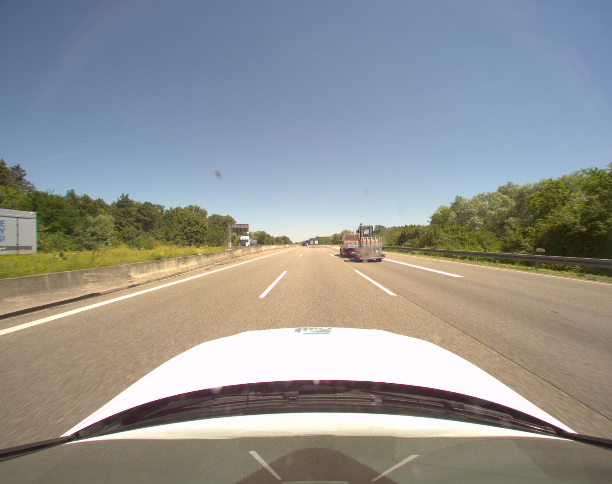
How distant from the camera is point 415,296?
629 centimetres

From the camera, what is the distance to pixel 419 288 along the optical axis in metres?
7.16

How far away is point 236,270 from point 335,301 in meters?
8.81

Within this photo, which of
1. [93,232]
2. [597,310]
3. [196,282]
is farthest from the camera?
[93,232]

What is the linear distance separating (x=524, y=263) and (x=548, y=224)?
8.14ft

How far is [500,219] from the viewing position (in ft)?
131

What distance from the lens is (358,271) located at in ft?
37.7

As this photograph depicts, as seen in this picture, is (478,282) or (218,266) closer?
(478,282)

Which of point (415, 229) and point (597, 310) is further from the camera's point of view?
point (415, 229)

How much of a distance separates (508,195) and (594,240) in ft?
140

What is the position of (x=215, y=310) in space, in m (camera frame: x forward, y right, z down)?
(5.21, -2.16, 1.56)

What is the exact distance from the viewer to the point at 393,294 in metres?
6.51

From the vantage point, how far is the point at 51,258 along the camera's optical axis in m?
7.74

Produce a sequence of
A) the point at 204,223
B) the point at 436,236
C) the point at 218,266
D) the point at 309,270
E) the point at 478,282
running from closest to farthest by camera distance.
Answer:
the point at 478,282 < the point at 309,270 < the point at 218,266 < the point at 436,236 < the point at 204,223

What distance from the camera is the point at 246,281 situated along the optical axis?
902 cm

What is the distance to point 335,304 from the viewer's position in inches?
216

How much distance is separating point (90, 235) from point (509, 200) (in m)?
70.6

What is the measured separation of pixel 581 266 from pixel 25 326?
1959 centimetres

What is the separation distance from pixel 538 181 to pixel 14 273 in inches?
2018

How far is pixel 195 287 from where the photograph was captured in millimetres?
8001

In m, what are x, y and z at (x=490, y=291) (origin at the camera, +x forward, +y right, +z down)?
(6.72, 5.29, 1.46)

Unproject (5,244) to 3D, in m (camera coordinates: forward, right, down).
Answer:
(14.83, -19.76, 0.27)
